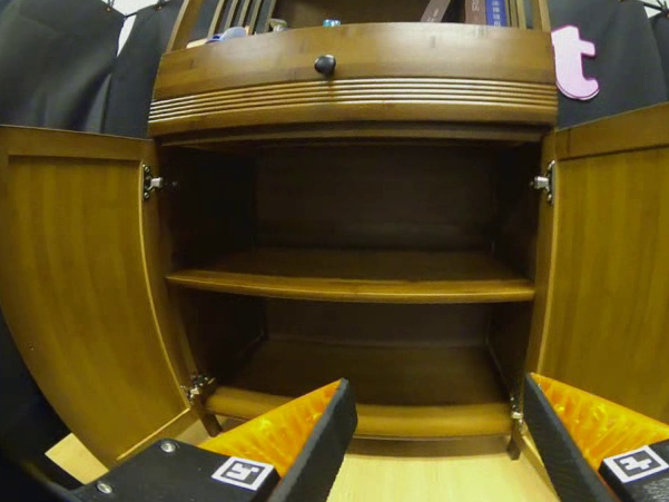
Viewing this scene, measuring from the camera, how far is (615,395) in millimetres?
238

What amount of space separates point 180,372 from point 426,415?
1.499 feet

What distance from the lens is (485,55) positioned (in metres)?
0.354

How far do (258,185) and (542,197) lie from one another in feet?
2.230

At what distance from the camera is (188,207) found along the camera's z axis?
2.016ft

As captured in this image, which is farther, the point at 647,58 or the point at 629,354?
the point at 647,58

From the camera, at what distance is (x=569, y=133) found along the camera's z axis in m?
0.313

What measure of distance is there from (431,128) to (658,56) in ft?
3.996

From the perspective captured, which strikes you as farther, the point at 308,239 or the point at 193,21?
the point at 308,239

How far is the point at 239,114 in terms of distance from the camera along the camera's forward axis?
0.434 m

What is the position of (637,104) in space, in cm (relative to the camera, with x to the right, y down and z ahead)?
(96.5, -54.6, 75.9)

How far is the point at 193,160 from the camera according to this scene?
607 millimetres

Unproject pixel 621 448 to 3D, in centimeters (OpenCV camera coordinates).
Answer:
(7.6, 7.2, 6.4)

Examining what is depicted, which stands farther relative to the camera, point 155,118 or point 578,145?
point 155,118

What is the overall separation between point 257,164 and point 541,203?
2.253 ft

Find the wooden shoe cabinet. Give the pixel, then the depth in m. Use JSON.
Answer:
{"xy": [352, 86], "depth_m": 0.397}

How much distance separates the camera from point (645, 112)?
179mm

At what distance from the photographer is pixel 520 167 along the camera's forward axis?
20.39 inches
